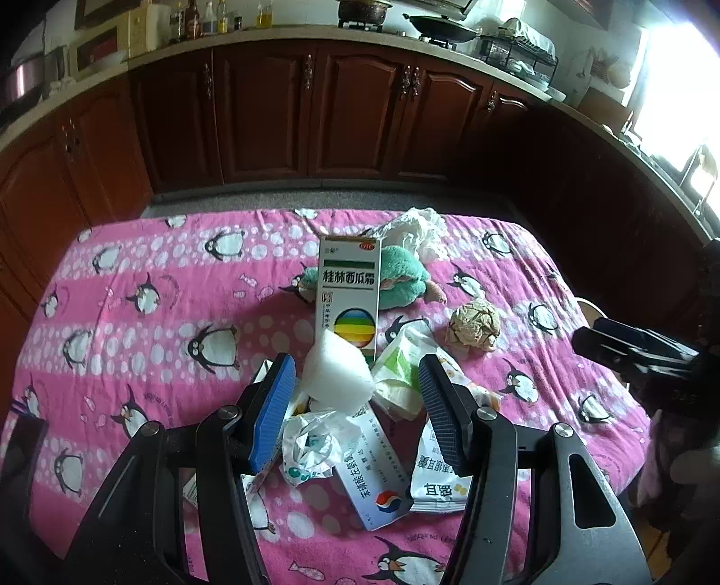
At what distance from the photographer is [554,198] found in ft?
3.67

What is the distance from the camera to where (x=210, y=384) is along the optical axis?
0.21m

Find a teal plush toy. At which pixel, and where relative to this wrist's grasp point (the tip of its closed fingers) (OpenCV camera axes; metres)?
(400, 279), offset (0.040, -0.049, 0.119)

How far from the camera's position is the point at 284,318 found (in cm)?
26.5

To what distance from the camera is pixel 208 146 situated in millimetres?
958

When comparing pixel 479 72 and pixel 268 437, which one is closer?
pixel 268 437

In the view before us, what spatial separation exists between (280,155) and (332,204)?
0.34 m

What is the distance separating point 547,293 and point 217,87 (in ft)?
4.04

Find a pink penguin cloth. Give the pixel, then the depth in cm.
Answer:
(148, 342), 22.1 cm

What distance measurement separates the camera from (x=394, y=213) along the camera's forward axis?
15.43 inches

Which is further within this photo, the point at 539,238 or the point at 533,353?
the point at 539,238

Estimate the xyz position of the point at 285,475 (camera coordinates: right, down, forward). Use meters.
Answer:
(-0.046, 0.117, 0.147)

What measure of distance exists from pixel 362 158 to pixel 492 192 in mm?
837

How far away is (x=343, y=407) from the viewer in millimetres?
171

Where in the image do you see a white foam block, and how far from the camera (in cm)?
(337, 375), 16.7 cm

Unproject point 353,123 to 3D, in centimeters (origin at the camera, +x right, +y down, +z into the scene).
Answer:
(-1.5, -73.7, 103.3)

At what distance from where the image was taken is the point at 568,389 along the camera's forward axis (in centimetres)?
24.6

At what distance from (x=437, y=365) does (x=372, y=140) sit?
124.5cm

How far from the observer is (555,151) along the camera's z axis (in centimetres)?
102.5

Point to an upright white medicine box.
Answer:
[348, 292]
